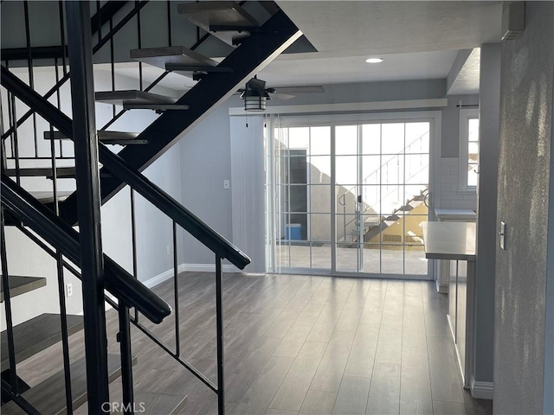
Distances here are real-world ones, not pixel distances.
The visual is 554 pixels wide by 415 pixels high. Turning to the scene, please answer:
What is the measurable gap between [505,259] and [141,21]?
2578 millimetres

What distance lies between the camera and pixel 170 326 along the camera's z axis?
4590 mm

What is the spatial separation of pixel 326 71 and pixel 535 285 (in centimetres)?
413

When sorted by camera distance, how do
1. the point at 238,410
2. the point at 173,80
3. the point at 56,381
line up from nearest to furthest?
the point at 56,381 < the point at 238,410 < the point at 173,80

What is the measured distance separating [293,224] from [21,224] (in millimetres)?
4680

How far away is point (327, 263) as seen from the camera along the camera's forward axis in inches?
261

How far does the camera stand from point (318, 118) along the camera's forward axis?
6426mm

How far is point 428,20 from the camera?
93.3 inches

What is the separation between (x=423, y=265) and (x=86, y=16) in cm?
573

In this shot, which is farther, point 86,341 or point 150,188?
point 150,188

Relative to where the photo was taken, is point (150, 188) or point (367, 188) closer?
point (150, 188)

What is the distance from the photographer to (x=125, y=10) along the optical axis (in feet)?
10.8

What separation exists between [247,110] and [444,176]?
10.1 feet

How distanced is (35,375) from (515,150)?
341cm

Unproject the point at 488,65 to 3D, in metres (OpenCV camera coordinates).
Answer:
(1.28, -0.86, 3.03)

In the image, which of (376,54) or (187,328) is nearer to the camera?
(376,54)

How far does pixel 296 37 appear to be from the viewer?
108 inches

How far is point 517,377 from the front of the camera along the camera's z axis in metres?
1.89

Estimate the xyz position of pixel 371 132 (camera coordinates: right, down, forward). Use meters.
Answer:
(1.20, -0.94, 6.32)

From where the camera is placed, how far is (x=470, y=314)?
326 cm

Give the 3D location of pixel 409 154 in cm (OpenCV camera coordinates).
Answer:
(165, -66, 622)

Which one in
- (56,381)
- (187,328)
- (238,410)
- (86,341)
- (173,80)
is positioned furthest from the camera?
(173,80)

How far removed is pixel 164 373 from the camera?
3559mm
